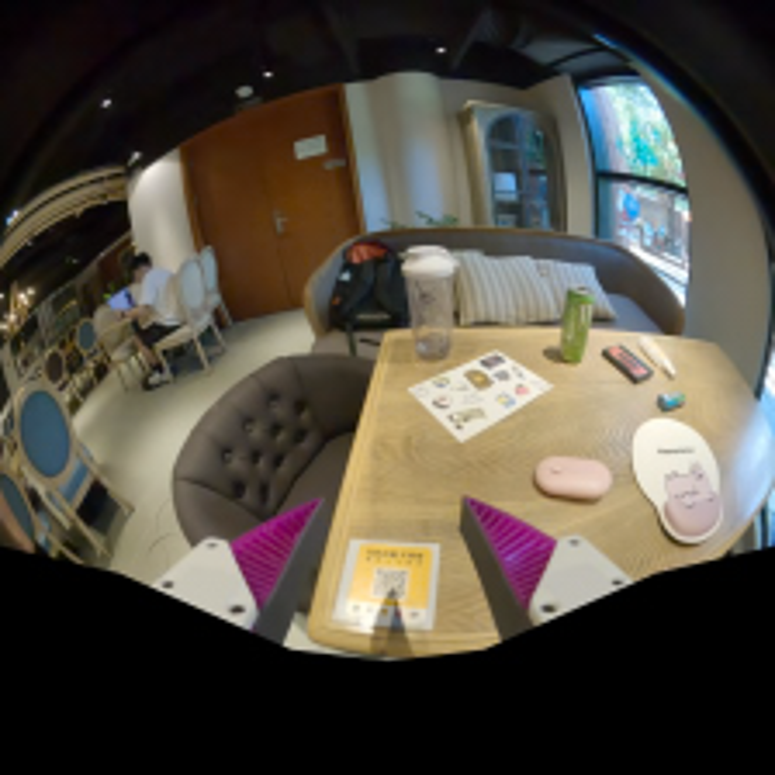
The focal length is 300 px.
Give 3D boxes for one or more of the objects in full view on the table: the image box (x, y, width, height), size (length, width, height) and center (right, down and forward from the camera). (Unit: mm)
pink oval case: [536, 457, 76, 45], [109, 52, 22], [236, 119, 316] mm

